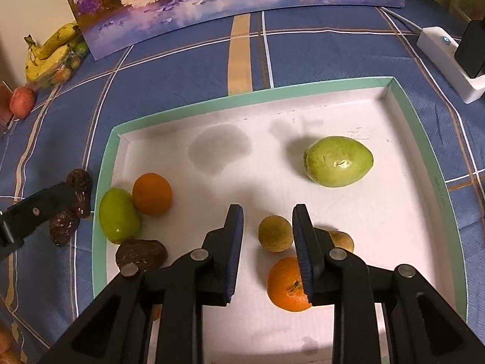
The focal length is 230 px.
**How wide must the gripper open to fit around the larger green mango near (337,160)? Report lengths in centimetres. Round it.**
4 cm.

**Estimate the true distance between the larger green mango near (337,160) and the date near (141,255). Report lengths in centimetres. Round it.**
16 cm.

